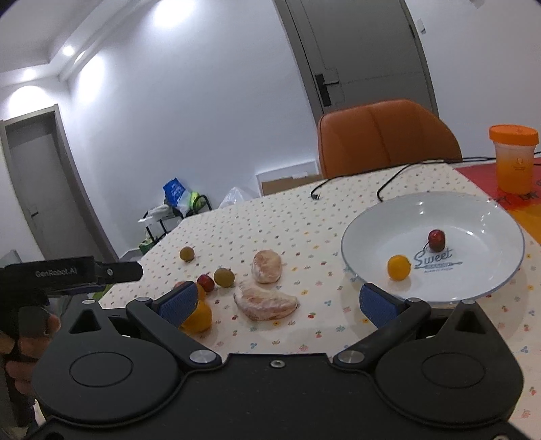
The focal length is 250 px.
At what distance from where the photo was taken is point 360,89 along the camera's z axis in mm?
1458

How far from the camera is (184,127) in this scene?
5.977ft

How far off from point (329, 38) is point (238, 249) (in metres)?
1.629

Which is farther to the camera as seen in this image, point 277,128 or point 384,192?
point 277,128

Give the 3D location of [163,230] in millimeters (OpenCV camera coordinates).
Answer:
(-1108, 61, 2288)

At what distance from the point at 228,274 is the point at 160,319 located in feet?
0.841

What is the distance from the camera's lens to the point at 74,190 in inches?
81.32

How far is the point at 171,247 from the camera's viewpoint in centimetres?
51.8

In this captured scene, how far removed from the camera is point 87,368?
40mm

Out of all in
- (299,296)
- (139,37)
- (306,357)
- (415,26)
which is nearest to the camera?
(306,357)

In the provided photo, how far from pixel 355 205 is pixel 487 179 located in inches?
11.21

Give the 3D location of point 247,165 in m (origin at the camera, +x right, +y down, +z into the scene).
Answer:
(-0.227, -0.447, 1.865)

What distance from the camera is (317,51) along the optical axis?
4.569 ft

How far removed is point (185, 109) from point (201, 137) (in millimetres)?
276

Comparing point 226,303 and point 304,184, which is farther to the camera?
point 304,184

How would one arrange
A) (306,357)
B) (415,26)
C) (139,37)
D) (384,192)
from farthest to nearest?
1. (139,37)
2. (415,26)
3. (384,192)
4. (306,357)

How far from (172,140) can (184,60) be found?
68.2 cm

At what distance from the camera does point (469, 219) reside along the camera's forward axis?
25.1 cm

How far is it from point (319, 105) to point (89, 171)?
245.6 cm

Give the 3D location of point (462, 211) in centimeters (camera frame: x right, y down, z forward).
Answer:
(23.8, -1.7, 26.3)

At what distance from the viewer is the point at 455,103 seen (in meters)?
1.086

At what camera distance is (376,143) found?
0.690 m

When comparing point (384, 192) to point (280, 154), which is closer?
point (384, 192)
